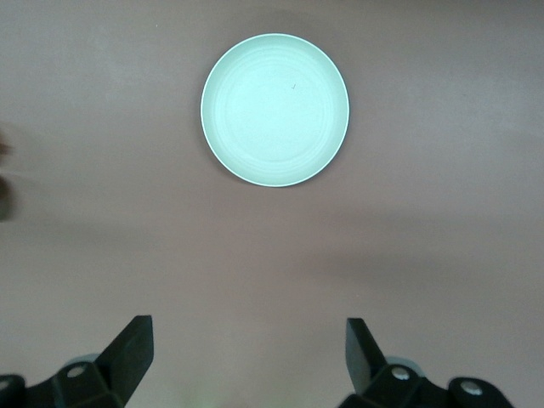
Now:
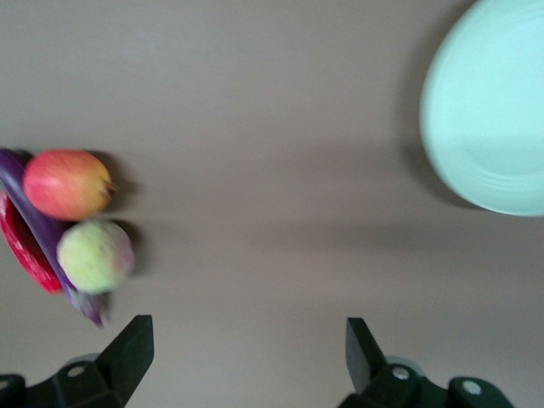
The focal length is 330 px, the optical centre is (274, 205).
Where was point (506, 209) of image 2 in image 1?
[260, 182]
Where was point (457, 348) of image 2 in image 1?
[245, 289]
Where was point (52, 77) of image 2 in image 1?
out of view
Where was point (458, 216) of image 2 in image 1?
[236, 187]
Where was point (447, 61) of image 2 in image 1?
[213, 82]
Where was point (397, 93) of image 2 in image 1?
[190, 100]
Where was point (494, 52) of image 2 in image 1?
[245, 81]
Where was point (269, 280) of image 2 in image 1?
[107, 228]
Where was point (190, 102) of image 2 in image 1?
[51, 91]
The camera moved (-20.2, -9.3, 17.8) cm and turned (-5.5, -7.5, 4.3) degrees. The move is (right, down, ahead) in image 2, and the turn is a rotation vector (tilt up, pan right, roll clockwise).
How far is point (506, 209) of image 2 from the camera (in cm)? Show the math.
Match in image 1: (260, 182)
Lens distortion: small
With the camera's turn undone = (260, 182) rotated by (5.5, 7.5, -4.3) degrees = (300, 149)
Parallax in x = 300 − 506 = -206 px
Pixels from centre = 300 − 274 = 26 px
Depth = (focal length × move right − pixels from centre × move ahead) / parallax = (330 × (-20.2) − 26 × 17.8) / (-206) = (-6666 − 462.8) / (-206) = -7128.8 / (-206) = 34.6 cm
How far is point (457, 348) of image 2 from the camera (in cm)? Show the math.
Match in image 1: (245, 289)
Lens distortion: small
With the camera's turn undone = (245, 289) rotated by (5.5, 7.5, -4.3) degrees = (293, 256)
Parallax in x = 293 − 457 = -164 px
Pixels from centre = 293 − 274 = 19 px
Depth = (focal length × move right − pixels from centre × move ahead) / parallax = (330 × (-20.2) − 19 × 17.8) / (-164) = (-6666 − 338.2) / (-164) = -7004.2 / (-164) = 42.7 cm
